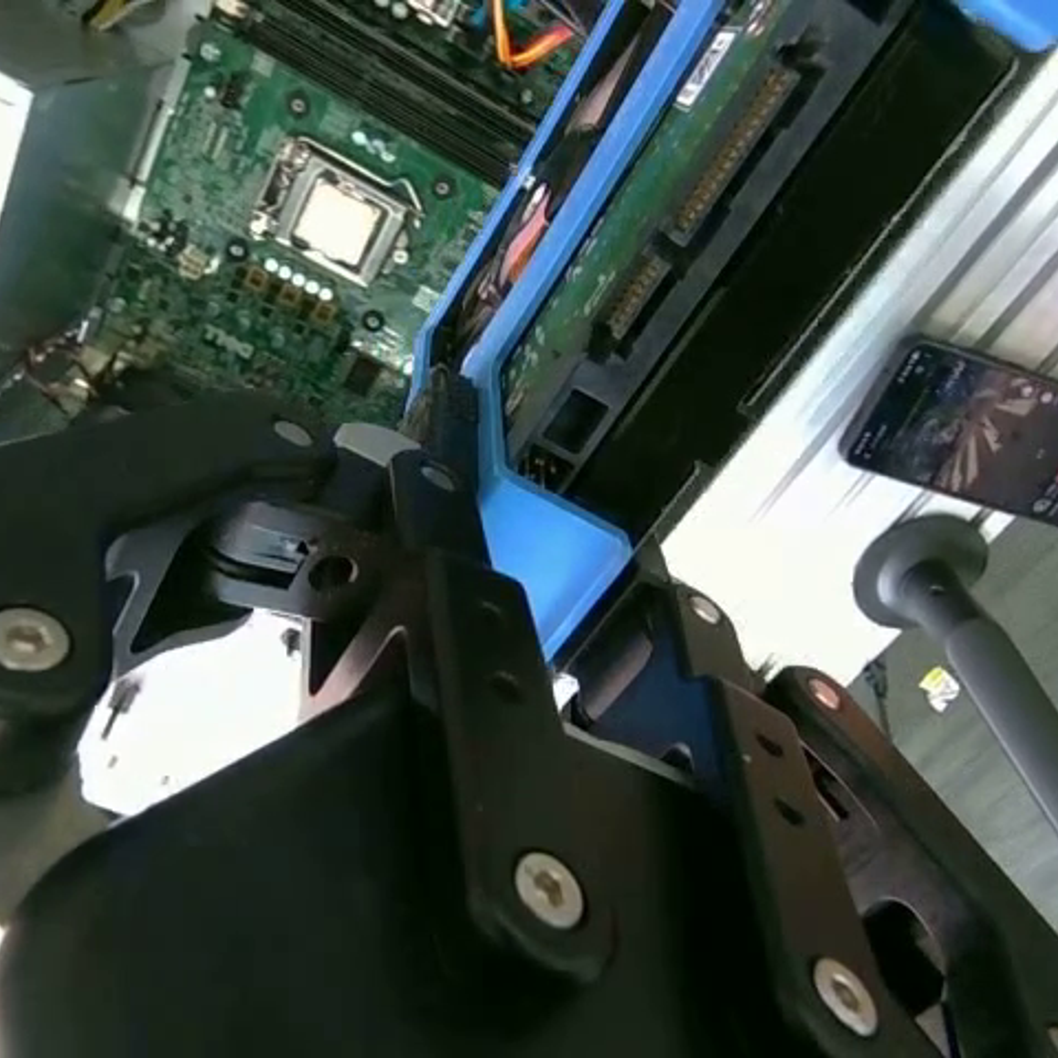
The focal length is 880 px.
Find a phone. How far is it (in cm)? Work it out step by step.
Position in the image: (962, 424)
Opposite edges: (978, 502), (1019, 370)
Apparent span = sqrt((1019 - 978)^2 + (502 - 370)^2) = 138 px
Actual span: about 8.0 cm
Distance = focal length * actual span / apparent span = 880 * 8.0 / 138 = 51.0 cm
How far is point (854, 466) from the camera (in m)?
0.490
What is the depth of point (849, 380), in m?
0.478
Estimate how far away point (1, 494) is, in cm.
7.8
